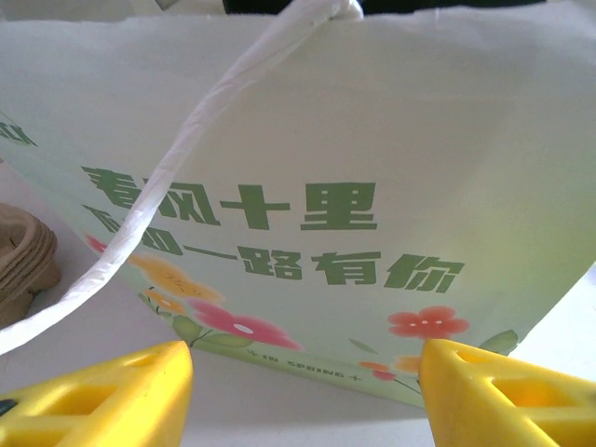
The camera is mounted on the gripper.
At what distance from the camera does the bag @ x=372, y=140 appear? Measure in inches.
2.9 in, roughly.
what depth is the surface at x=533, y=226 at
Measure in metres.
It's about 0.083 m away.
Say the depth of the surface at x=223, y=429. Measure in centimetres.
It's roughly 25.7 cm from the lens.
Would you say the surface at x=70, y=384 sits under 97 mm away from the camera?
yes
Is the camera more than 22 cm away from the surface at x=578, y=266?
no
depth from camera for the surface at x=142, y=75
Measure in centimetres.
It's roughly 7.4 cm from the lens.
